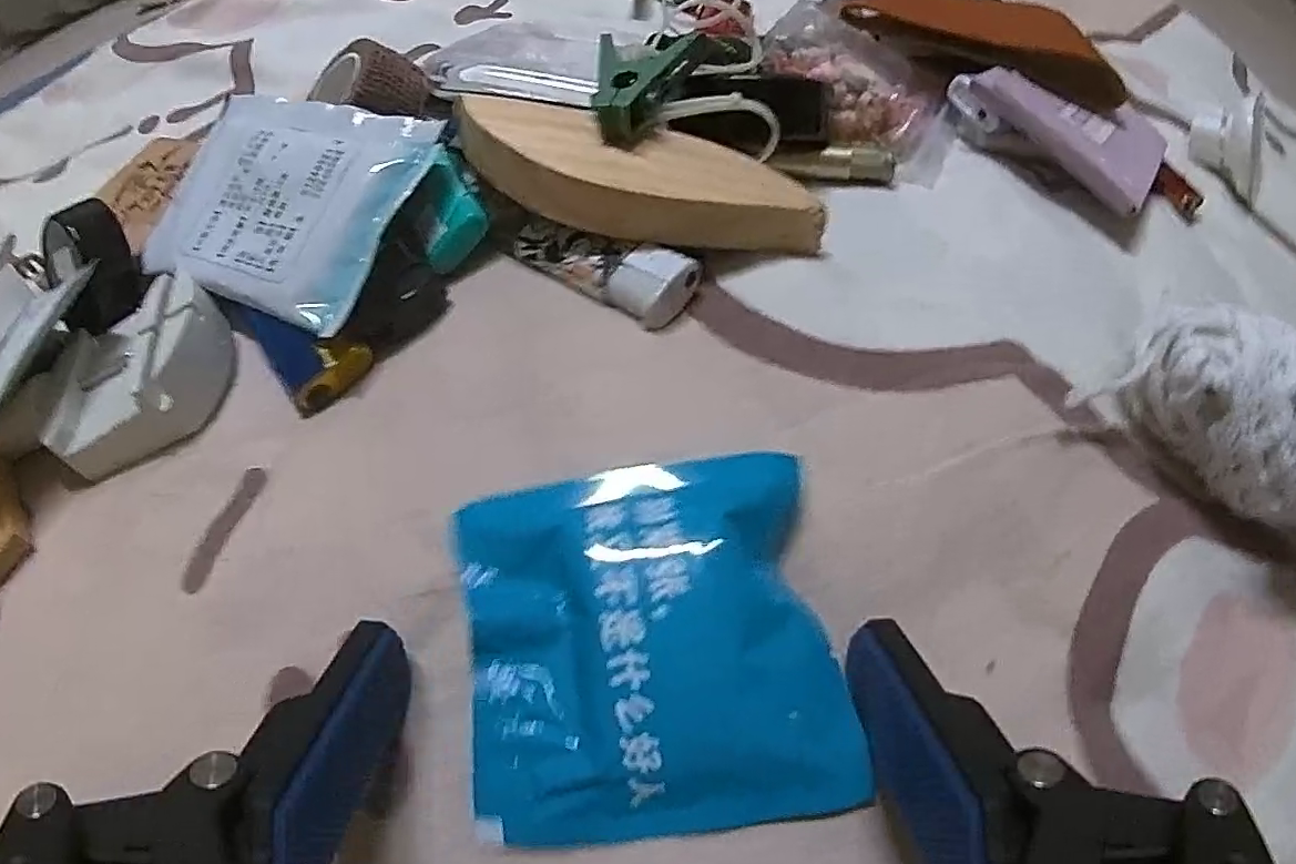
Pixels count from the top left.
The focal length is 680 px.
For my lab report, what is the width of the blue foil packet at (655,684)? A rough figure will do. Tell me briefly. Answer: In reality, the blue foil packet at (655,684) is 6 centimetres wide.
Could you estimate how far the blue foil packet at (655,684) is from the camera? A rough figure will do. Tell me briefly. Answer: The blue foil packet at (655,684) has a depth from the camera of 10 centimetres.
